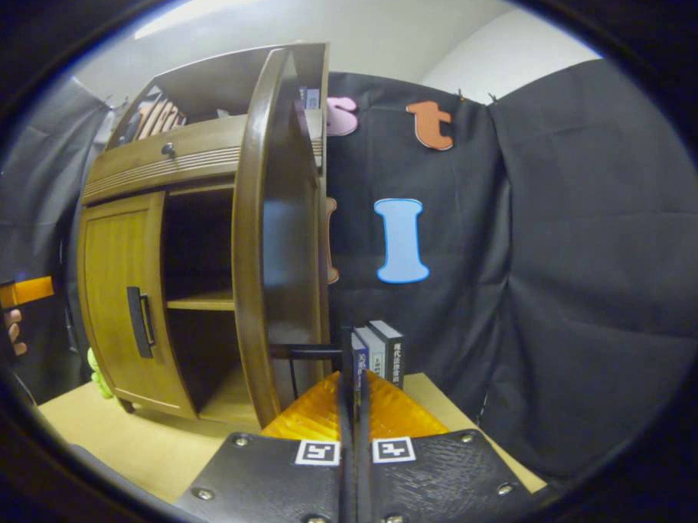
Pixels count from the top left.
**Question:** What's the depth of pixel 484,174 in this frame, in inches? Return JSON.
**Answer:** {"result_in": 30.5}

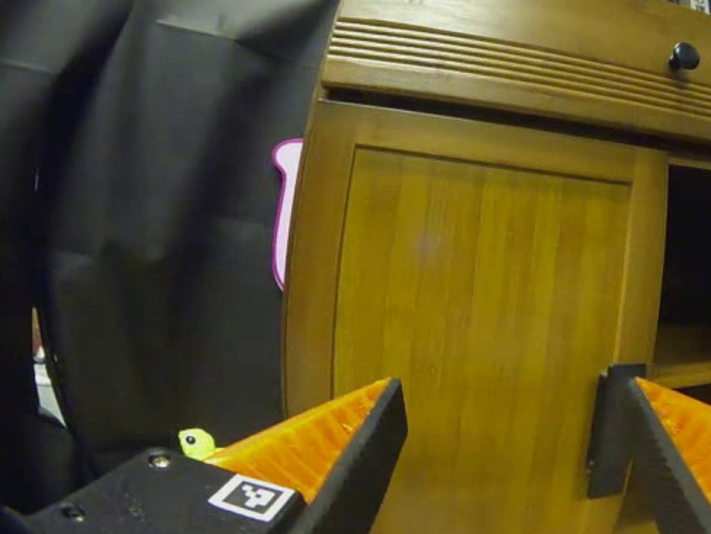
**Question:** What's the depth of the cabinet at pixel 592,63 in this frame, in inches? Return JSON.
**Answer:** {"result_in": 10.7}

